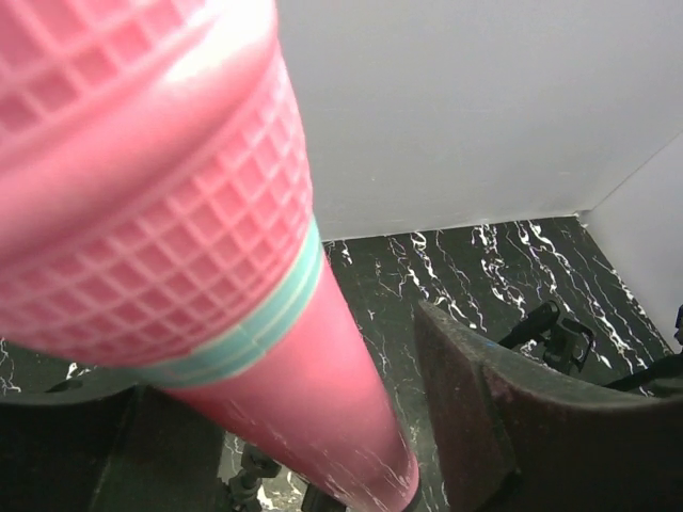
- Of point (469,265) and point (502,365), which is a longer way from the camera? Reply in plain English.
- Point (469,265) is deeper.
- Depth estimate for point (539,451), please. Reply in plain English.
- Roughly 6.2 cm.
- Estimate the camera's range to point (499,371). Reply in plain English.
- Around 8.4 cm.
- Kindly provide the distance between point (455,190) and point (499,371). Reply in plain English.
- Roughly 60.3 cm in a straight line.
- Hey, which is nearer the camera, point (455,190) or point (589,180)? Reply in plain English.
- Point (455,190), I think.
